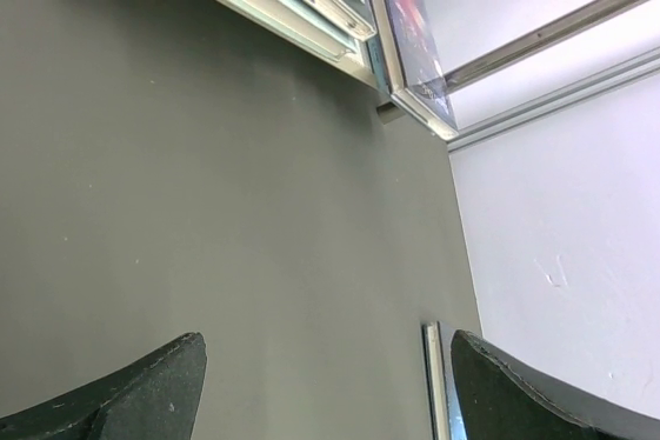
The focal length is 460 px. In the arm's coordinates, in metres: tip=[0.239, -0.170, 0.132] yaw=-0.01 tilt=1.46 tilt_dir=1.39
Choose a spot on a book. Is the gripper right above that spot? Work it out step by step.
Book: at (410, 70)
Spot straight below the gripper: (108, 396)
Gap right in the picture ≈ 0.150 m
Gap up in the picture ≈ 0.312 m
Picture right, in the arm's axes = (cos(yaw), sin(yaw)) = (cos(-0.01), sin(-0.01)) = (1.000, -0.010)
Picture up, in the arm's axes = (-sin(yaw), cos(yaw)) = (0.010, 1.000)
Move = gap right * picture right + gap up * picture up = 0.150 * (1.000, -0.010) + 0.312 * (0.010, 1.000) = (0.153, 0.310) m
New position = tip + move = (0.239, -0.170) + (0.153, 0.310) = (0.392, 0.140) m
Distance to move = sqrt(0.153^2 + 0.310^2) = 0.346 m
Lined up (within 0.02 m)? 0.346 >= 0.02, so no
